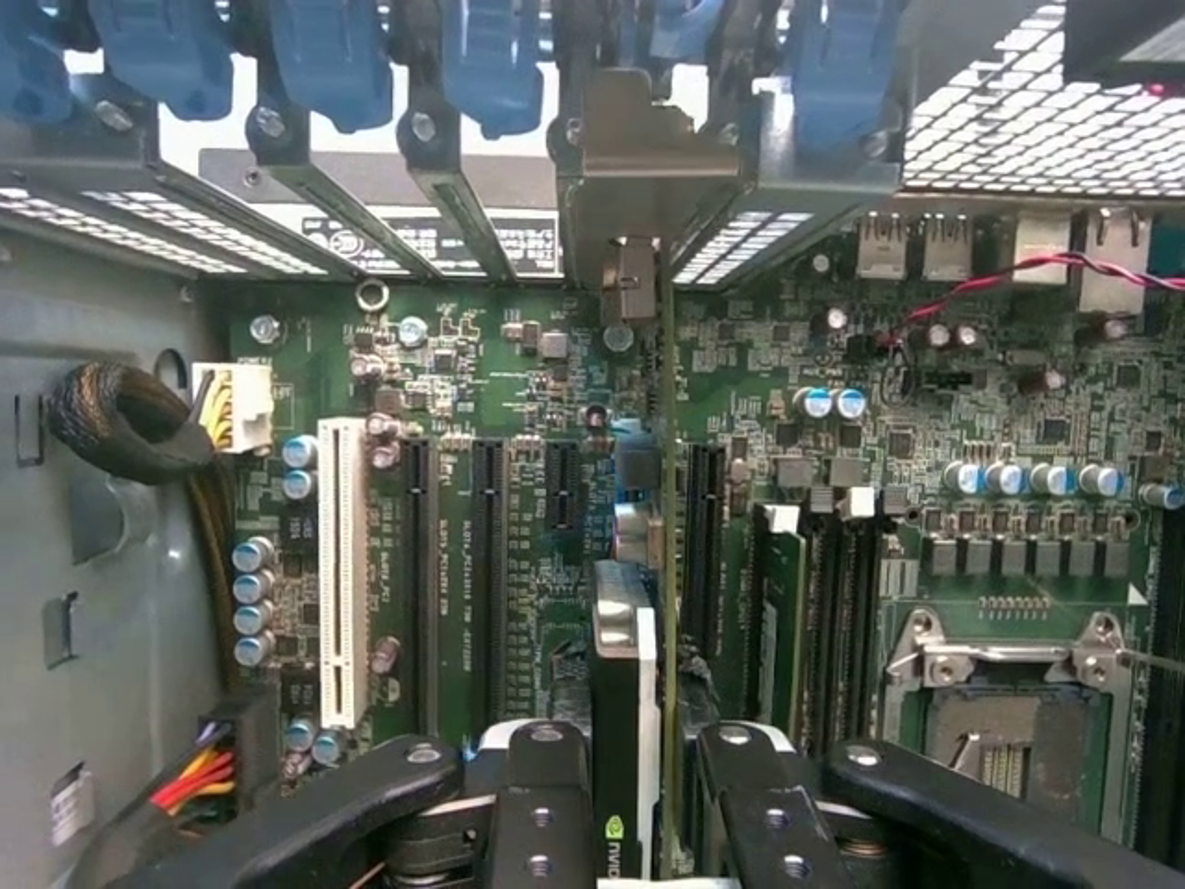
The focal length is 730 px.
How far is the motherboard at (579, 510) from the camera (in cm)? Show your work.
Real size ≈ 27.3 cm
Opposite edges: (238, 487), (1157, 549)
Size in pixels = √((1157 - 238)² + (549 - 487)²) = 921 px
Distance = focal length · real size / size in pixels = 730 · 27.3 / 921 = 21.6 cm
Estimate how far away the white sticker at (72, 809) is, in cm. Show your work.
Real size ≈ 1.5 cm
Opposite edges: (72, 769), (72, 838)
Size in pixels = 838 - 769 = 69 px
Distance = focal length · real size / size in pixels = 730 · 1.5 / 69 = 15.9 cm
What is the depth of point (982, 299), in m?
0.208
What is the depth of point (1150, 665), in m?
0.219
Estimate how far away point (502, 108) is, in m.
0.090
